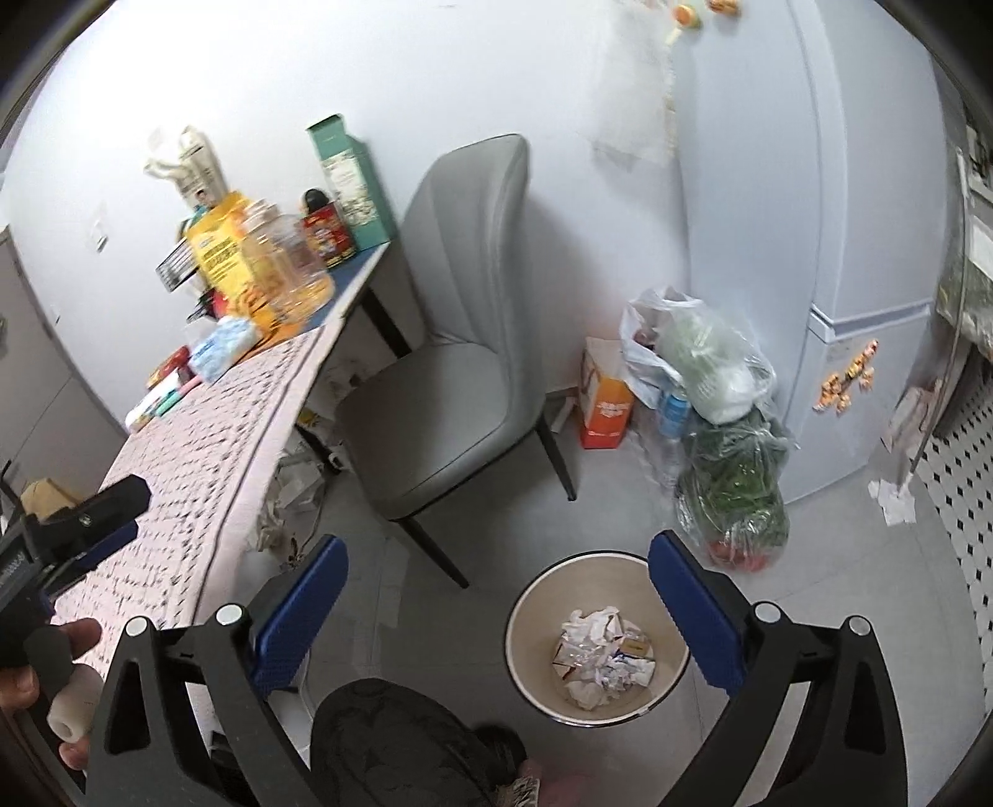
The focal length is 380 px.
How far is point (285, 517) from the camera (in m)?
1.329
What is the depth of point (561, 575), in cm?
51.1
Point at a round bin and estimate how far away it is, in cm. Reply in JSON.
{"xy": [591, 581], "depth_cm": 54.1}
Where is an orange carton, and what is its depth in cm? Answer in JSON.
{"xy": [605, 396], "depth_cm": 98.5}
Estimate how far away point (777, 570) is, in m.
0.710
